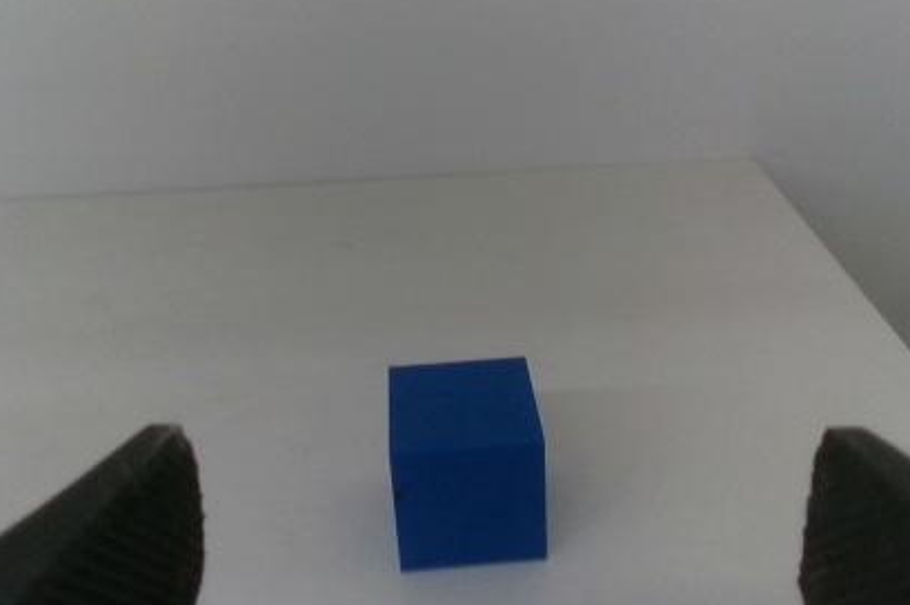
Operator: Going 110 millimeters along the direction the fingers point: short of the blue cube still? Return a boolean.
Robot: true
